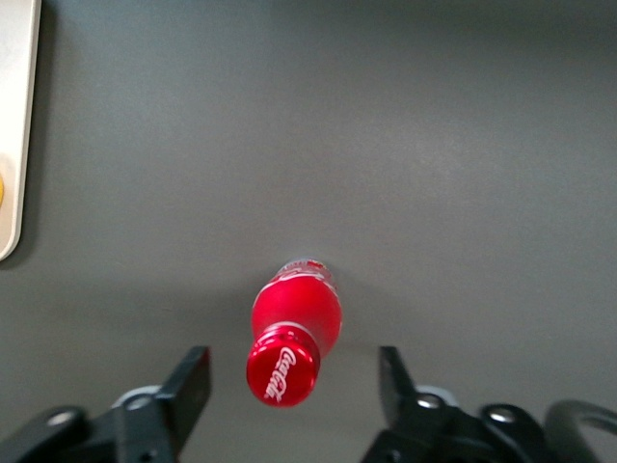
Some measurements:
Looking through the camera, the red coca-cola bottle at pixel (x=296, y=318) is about 0.16 m away.
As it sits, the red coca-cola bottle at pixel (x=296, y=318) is 0.18 m tall.
